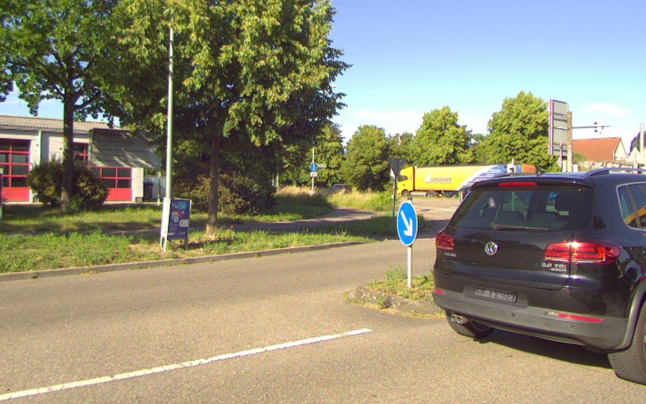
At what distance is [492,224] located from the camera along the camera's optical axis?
457 cm

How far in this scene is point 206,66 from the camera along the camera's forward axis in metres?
11.7

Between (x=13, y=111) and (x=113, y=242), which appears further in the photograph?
(x=13, y=111)

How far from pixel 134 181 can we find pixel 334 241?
67.5 feet

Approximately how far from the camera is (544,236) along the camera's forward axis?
4.26 m

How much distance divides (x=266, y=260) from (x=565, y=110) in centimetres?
2999

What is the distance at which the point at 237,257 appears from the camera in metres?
11.0

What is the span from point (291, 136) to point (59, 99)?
11.1m

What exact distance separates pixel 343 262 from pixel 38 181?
13.5 m

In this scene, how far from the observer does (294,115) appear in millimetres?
13659

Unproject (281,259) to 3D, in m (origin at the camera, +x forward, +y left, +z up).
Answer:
(11.07, 0.90, -1.18)

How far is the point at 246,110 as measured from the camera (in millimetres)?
12429

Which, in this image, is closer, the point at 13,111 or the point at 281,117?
the point at 281,117

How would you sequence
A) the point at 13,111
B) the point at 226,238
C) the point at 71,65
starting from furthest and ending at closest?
the point at 13,111, the point at 71,65, the point at 226,238

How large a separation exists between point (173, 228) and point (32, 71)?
9.46 metres

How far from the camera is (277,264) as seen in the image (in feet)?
33.5

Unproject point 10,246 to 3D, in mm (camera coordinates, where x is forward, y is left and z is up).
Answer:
(9738, 6286, -877)

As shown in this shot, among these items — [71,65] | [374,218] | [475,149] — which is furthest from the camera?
[475,149]

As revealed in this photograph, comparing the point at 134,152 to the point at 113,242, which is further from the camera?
the point at 134,152

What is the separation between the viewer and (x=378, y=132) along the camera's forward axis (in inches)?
3192

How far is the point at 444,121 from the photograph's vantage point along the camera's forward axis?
2814 inches

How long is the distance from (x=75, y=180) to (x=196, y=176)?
16.6 ft

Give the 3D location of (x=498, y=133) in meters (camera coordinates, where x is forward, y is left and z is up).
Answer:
(64.95, -21.13, 8.13)
